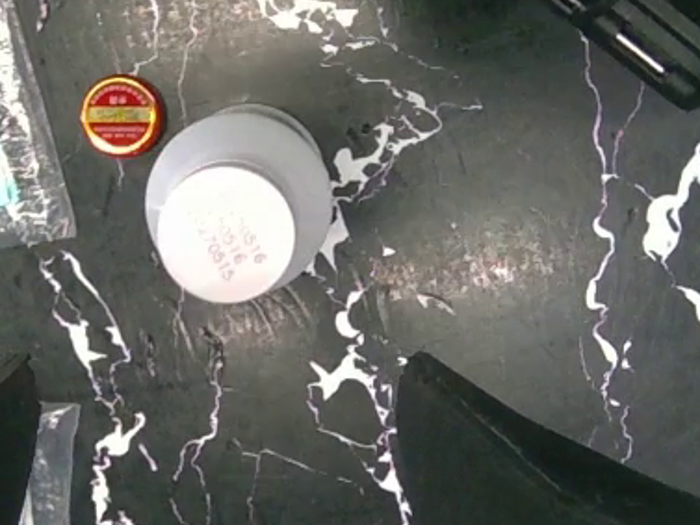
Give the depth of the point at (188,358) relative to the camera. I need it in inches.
10.8 inches

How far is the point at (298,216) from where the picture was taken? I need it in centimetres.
17.2 centimetres

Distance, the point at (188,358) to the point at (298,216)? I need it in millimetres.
119 millimetres

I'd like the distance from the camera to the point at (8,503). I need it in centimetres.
11.8 centimetres

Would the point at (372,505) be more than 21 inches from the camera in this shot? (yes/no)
no

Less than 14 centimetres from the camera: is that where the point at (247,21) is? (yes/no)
no

